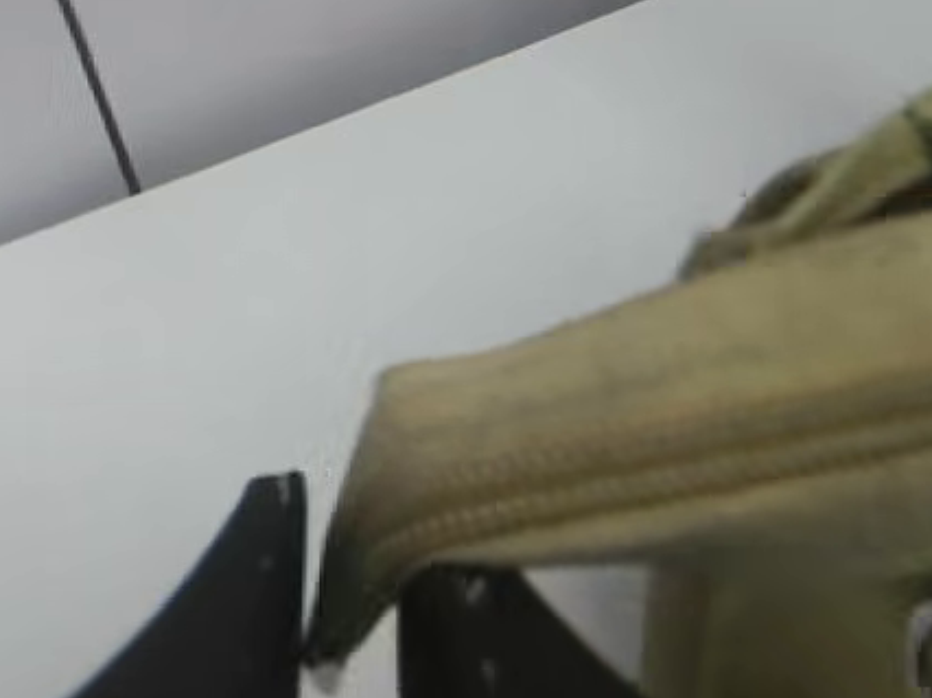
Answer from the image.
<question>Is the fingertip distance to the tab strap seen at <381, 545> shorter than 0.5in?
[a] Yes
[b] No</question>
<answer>b</answer>
